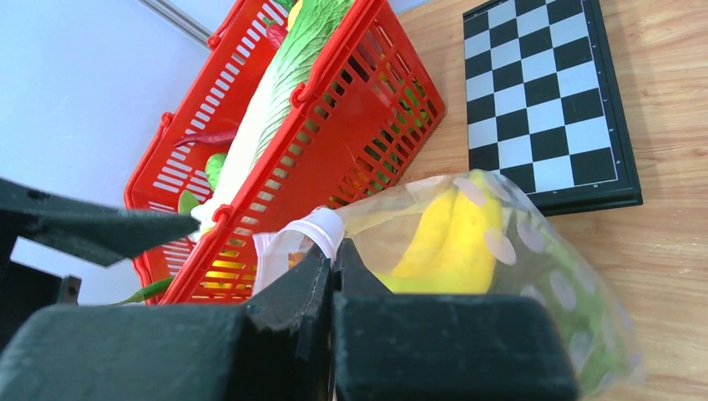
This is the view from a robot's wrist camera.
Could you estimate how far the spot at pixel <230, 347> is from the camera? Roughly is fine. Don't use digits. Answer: Thirty-seven millimetres
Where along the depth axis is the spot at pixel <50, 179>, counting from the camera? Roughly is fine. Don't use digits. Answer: Six hundred seventy-two millimetres
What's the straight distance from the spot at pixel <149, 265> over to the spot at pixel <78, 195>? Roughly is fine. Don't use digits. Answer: Three hundred eighty-seven millimetres
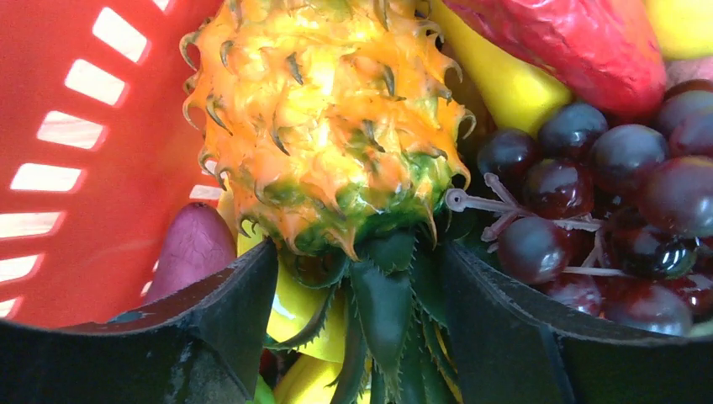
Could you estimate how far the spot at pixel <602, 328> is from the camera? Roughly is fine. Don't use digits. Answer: Sixty-six millimetres
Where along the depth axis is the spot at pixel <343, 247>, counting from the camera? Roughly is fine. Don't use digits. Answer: One hundred six millimetres
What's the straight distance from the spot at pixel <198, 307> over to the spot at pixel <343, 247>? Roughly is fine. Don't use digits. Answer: Forty-two millimetres
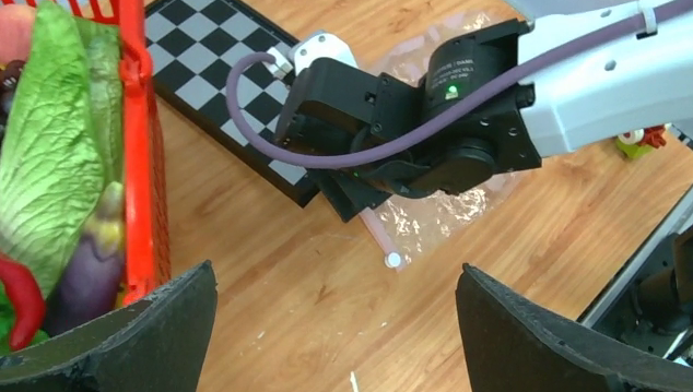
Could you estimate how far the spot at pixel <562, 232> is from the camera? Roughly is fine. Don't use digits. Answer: Five hundred sixty millimetres
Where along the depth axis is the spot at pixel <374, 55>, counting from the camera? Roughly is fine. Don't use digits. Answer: Six hundred fifty millimetres
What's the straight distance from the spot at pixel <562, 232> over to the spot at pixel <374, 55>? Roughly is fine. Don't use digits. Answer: Three hundred thirty-two millimetres
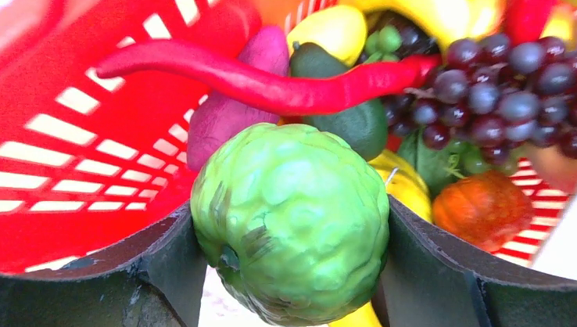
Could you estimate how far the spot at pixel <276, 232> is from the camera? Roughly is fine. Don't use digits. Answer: Ninety-three millimetres
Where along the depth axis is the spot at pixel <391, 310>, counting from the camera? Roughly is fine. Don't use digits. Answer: One hundred twenty-one millimetres
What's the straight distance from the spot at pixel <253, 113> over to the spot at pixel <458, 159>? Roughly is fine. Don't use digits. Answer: One hundred eighty-six millimetres
